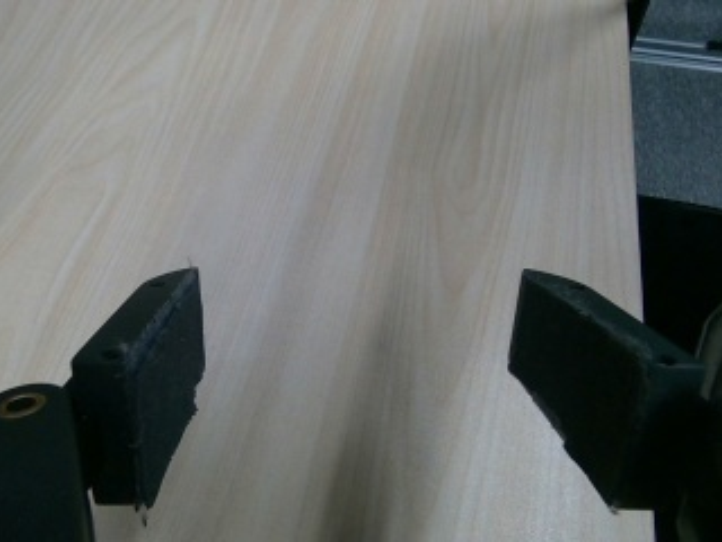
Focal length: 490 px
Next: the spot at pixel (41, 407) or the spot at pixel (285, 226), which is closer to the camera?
spot at pixel (41, 407)
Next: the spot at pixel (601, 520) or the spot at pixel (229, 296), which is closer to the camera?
spot at pixel (601, 520)
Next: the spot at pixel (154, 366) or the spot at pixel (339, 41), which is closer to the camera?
spot at pixel (154, 366)
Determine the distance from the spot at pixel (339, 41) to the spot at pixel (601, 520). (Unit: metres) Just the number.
0.246
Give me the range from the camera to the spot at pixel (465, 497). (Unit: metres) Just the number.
0.161
